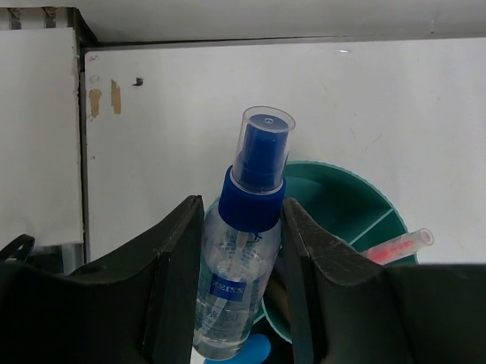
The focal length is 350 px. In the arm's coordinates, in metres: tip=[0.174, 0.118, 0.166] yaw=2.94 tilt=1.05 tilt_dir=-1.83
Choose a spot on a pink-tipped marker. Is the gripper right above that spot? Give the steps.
Pink-tipped marker: pixel (405, 246)
Going straight down, the gripper lands at: (243, 200)
Offset right in the picture ≈ 0.075 m
Offset up in the picture ≈ -0.020 m
Picture right, in the arm's axes = (cos(yaw), sin(yaw)) = (cos(2.94), sin(2.94)) = (-0.980, 0.200)
Picture up, in the arm's axes = (-sin(yaw), cos(yaw)) = (-0.200, -0.980)
Move = offset right · picture right + offset up · picture up = 0.075 · (-0.980, 0.200) + (-0.020) · (-0.200, -0.980) = (-0.069, 0.035) m
Goal = tip + move = (0.174, 0.118) + (-0.069, 0.035) = (0.105, 0.153) m
Length of the move = √((-0.069)² + 0.035²) = 0.077 m
Lined up (within 0.02 m)? 0.077 ≥ 0.02, so no
